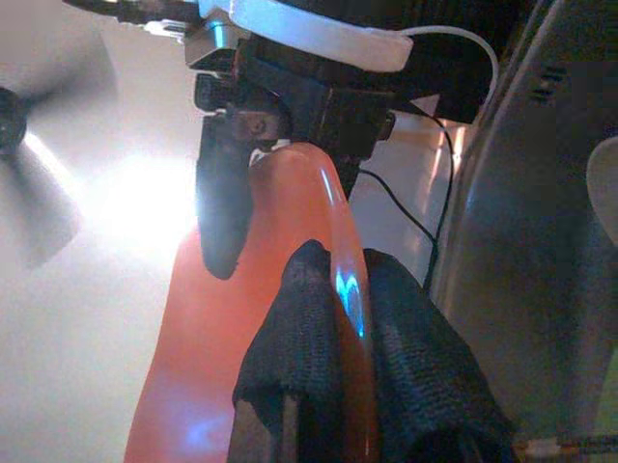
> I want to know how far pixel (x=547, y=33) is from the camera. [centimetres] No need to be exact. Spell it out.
Thirty-eight centimetres
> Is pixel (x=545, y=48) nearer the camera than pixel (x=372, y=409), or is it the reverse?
Pixel (x=372, y=409)
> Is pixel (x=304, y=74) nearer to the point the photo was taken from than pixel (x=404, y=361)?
No
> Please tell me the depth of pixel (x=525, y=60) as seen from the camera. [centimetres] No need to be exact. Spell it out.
Forty-one centimetres
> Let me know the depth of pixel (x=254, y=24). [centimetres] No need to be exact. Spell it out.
Twelve centimetres
